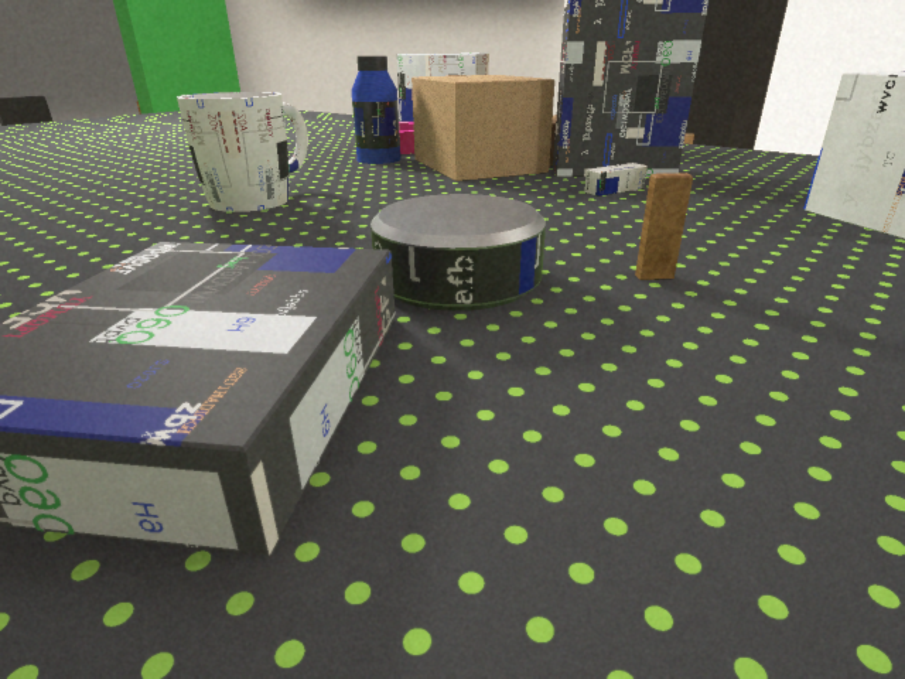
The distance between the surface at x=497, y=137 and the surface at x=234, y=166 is 22.7 centimeters.
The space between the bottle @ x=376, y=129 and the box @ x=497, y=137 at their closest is 1.5 centimeters.
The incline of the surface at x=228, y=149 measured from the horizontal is 87°.
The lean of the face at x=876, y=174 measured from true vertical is 0°.
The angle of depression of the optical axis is 28°.
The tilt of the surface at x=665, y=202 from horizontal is 90°.
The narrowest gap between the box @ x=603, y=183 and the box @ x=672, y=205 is 17.2 centimeters.
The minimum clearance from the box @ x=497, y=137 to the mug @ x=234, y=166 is 12.1 centimeters.
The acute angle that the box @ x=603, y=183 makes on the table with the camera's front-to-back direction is 60°.
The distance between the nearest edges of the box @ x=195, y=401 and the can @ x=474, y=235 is 1.2 centimeters.
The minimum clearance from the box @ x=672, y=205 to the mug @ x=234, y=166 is 27.0 centimeters.
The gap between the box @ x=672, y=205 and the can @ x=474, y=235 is 4.9 centimeters.
